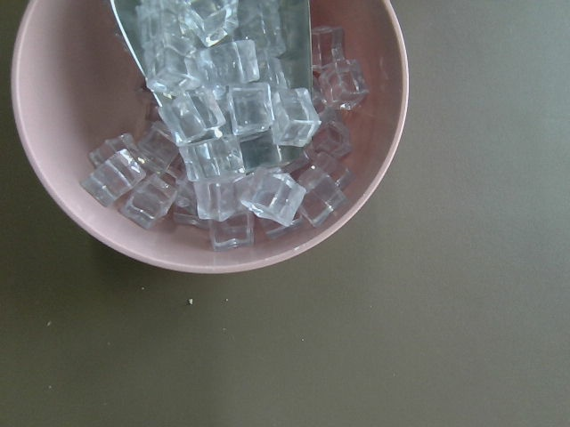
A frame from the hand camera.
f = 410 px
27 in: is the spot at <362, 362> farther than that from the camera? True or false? false
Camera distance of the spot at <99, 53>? 10.1 in
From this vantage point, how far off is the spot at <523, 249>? 12.2 in
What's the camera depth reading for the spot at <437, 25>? 12.6 in
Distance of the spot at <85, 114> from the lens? 9.9 in
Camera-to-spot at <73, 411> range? 11.2 in
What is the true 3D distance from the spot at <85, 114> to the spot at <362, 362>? 9.8 in
